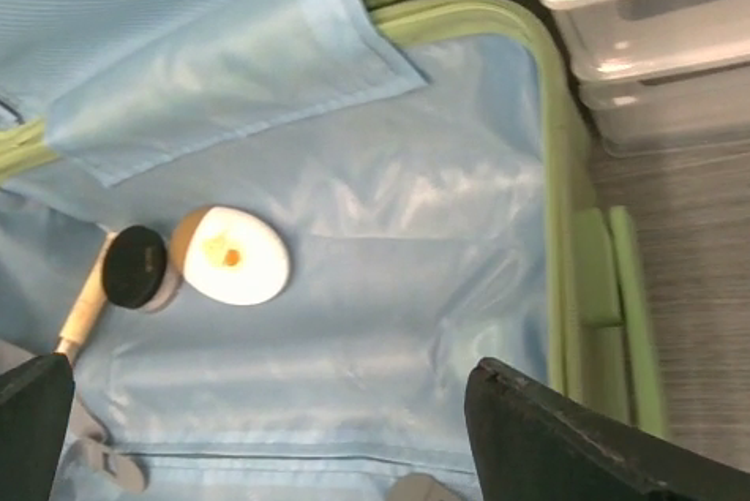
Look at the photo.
How far to the left or right of where the gripper is pointing is the luggage? In m, please. Roughly is fine. Tell me briefly.
0.05 metres to the left.
tcp to the luggage along the approach axis, how far
In m, please. Roughly is fine. Tell me briefly.
About 0.25 metres along the axis.
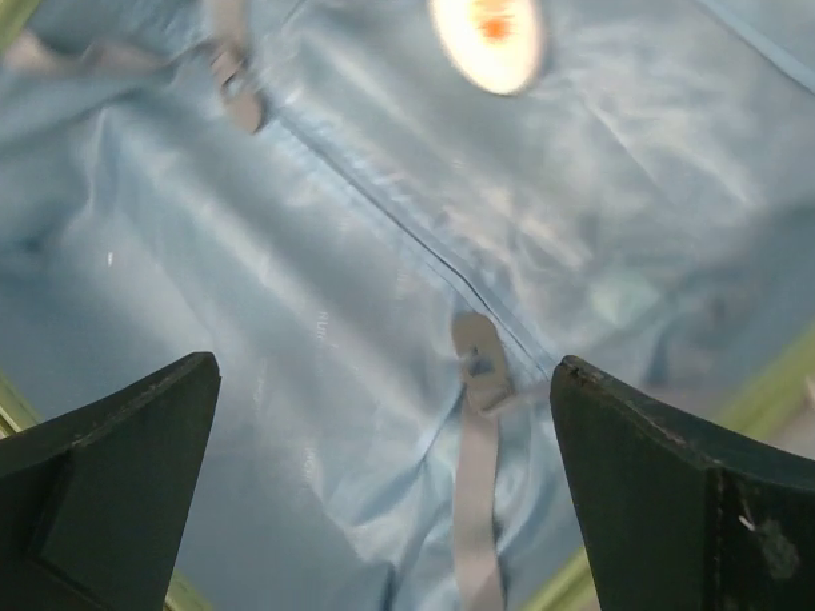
How far to the left or right of where the gripper is pointing is the luggage at (x=175, y=174)? In m, please. Roughly is fine. Tell me briefly.
0.14 metres to the left.
tcp to the luggage at (x=175, y=174) along the approach axis, how far
In m, please. Roughly is fine. Tell me briefly.
About 0.24 metres along the axis.
